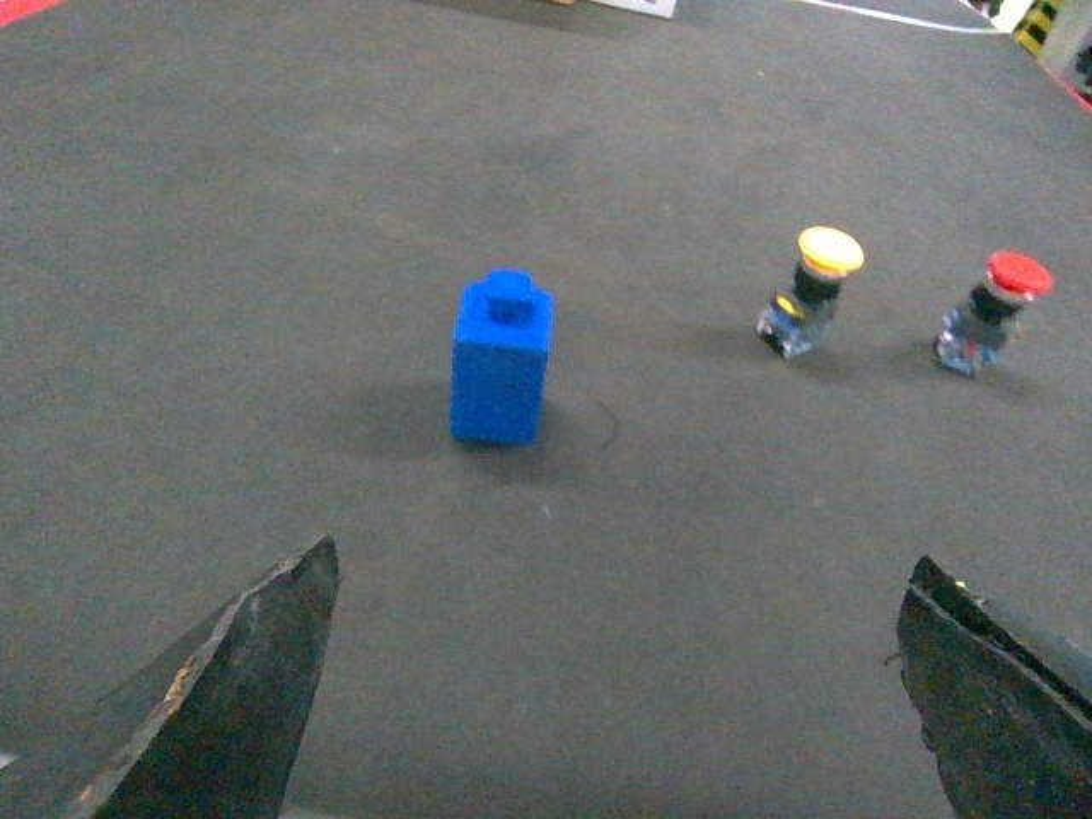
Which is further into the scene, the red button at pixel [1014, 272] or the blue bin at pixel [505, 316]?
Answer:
Farther: the red button
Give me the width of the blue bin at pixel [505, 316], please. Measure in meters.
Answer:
Something like 0.044 m.
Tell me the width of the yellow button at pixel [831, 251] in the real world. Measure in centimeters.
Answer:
3.6 cm or so.
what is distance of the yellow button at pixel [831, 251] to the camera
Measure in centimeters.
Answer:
Somewhere near 41.9 cm.
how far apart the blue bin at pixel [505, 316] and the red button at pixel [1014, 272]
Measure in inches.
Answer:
Best guess: 13.1 in.
